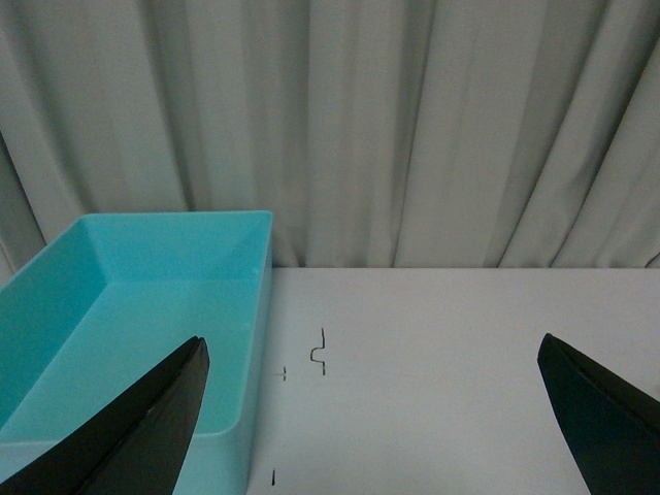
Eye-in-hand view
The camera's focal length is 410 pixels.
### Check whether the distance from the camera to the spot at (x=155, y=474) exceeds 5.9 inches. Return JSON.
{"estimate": false}

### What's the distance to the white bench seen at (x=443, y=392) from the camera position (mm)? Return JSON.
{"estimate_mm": 412}

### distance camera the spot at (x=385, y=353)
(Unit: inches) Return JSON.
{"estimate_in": 18.0}

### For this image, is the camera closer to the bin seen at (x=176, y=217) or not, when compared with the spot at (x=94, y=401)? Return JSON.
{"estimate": false}

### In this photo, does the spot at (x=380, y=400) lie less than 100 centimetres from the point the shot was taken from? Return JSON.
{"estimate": true}

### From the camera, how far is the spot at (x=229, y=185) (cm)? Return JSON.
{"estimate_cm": 51.4}

